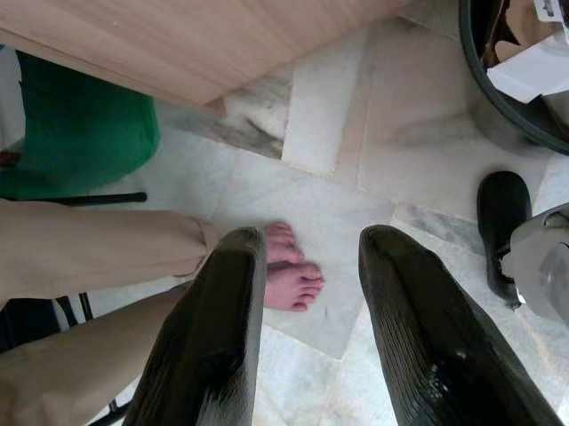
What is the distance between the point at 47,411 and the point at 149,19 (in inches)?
17.28

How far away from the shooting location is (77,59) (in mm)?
420

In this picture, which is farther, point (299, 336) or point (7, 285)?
point (299, 336)

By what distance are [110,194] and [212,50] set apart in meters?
0.498

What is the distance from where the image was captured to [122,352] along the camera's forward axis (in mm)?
476

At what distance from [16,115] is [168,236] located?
372 millimetres

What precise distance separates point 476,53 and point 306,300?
1.651ft

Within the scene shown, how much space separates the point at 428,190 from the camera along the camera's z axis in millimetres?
611

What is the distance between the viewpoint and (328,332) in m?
0.679

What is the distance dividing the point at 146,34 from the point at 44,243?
0.835 ft

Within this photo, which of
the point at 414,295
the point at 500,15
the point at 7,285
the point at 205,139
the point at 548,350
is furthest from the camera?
the point at 205,139

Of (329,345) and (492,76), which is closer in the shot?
(492,76)

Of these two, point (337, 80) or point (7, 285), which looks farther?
point (337, 80)

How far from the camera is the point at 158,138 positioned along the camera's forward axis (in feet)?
2.761

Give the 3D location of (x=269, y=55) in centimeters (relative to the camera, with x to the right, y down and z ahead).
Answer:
(-2.7, -23.9, 55.3)

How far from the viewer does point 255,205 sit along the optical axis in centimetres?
73.7

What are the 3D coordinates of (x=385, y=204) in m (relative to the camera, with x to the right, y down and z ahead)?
(0.173, -0.011, 0.638)

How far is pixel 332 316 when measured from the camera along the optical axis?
67.5cm

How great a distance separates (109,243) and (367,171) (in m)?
0.433

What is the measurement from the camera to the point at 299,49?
0.569 meters

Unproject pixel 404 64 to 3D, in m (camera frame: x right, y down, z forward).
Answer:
(0.202, -0.253, 0.620)

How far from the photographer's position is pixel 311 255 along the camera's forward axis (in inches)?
27.19

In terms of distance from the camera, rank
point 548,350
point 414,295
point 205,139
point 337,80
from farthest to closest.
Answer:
1. point 205,139
2. point 337,80
3. point 548,350
4. point 414,295
